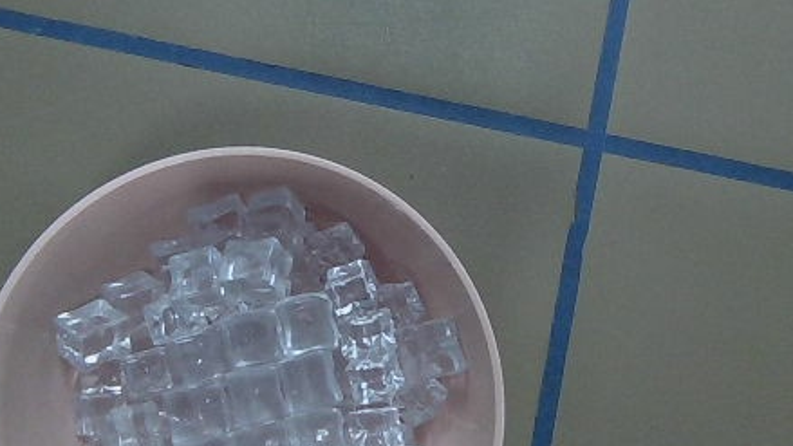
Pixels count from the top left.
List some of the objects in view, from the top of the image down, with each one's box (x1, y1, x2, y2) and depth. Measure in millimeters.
clear ice cube: [186, 193, 246, 246], 366 mm
clear ice cube: [325, 260, 378, 316], 364 mm
clear ice cube: [99, 271, 164, 320], 372 mm
clear ice cube: [376, 282, 428, 325], 371 mm
clear ice cube: [275, 293, 336, 354], 356 mm
clear ice cube: [143, 294, 208, 345], 361 mm
clear ice cube: [54, 298, 130, 370], 362 mm
clear ice cube: [217, 309, 282, 367], 354 mm
clear ice cube: [399, 318, 466, 381], 359 mm
clear ice cube: [164, 325, 228, 388], 356 mm
clear ice cube: [121, 347, 172, 399], 364 mm
clear ice cube: [278, 350, 343, 412], 356 mm
clear ice cube: [224, 365, 291, 430], 354 mm
clear ice cube: [157, 379, 231, 446], 356 mm

